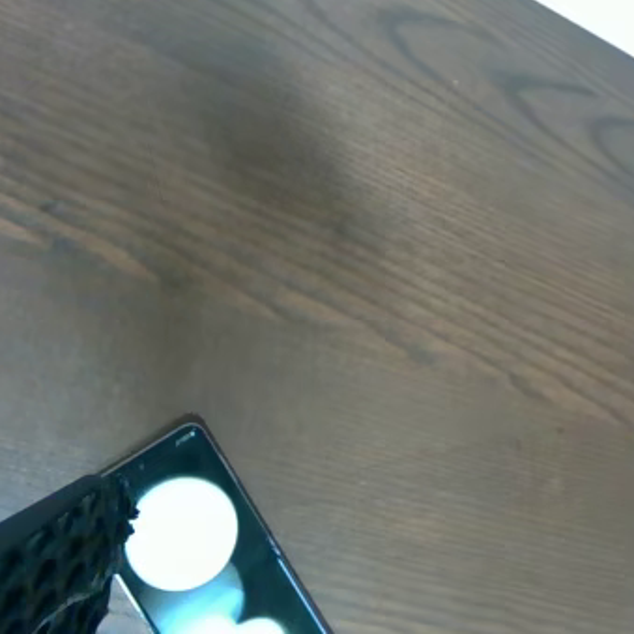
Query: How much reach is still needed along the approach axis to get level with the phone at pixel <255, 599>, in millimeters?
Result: 149 millimeters
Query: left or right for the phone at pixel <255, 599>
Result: left
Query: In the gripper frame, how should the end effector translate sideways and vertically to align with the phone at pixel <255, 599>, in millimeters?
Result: left: 72 millimeters / down: 216 millimeters
